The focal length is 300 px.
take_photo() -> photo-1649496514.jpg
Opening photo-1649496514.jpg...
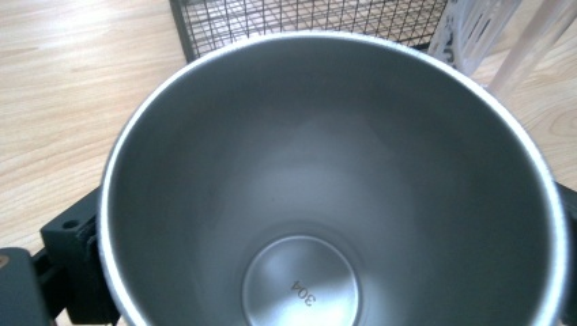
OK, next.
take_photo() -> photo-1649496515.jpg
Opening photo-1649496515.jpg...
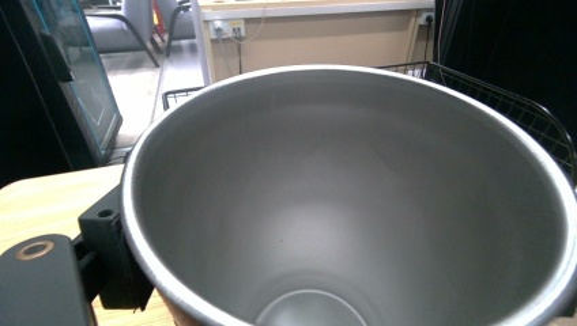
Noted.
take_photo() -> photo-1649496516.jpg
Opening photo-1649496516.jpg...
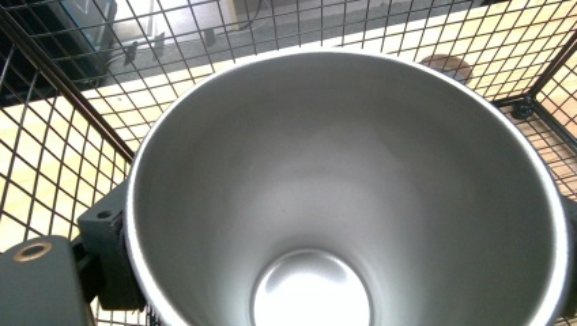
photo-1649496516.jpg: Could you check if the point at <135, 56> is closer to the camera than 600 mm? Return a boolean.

false

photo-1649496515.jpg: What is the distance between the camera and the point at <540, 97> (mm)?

The camera depth at the point at <540, 97> is 1073 mm.

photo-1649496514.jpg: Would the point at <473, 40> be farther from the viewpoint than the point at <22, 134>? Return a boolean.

false

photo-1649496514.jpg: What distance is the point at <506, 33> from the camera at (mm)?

In camera coordinates, the point at <506, 33> has a depth of 211 mm.

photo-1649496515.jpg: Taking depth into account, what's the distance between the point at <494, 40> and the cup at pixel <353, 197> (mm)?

From the point at <494, 40> to the cup at pixel <353, 197> it is 1431 mm.

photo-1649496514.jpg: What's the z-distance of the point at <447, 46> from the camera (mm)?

In camera coordinates, the point at <447, 46> has a depth of 211 mm.

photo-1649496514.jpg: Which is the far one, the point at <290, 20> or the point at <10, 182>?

Between the point at <290, 20> and the point at <10, 182>, the greater distance from the camera belongs to the point at <290, 20>.

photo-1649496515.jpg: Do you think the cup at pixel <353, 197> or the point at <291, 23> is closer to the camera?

Of the cup at pixel <353, 197> and the point at <291, 23>, the lower depth value goes to the cup at pixel <353, 197>.

